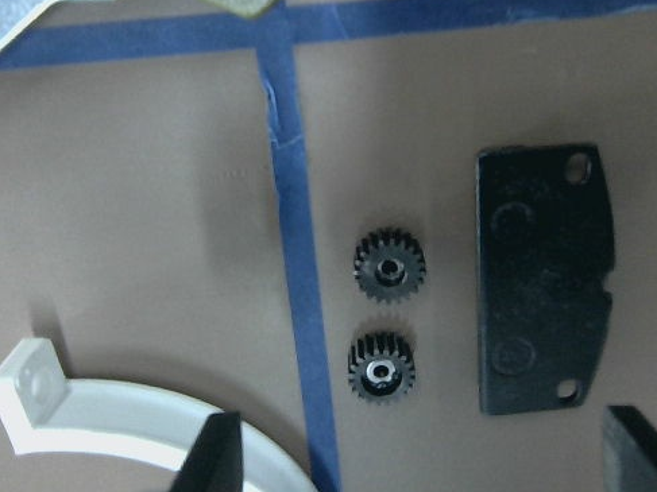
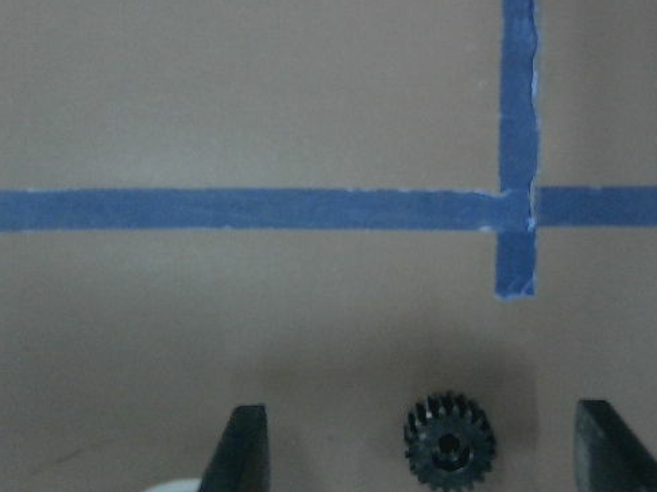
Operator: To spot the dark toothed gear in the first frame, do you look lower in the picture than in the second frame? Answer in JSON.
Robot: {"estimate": "no"}
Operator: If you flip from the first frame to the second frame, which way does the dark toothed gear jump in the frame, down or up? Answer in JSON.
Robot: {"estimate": "down"}
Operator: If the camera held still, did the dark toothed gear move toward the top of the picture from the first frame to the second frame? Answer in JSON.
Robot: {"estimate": "no"}
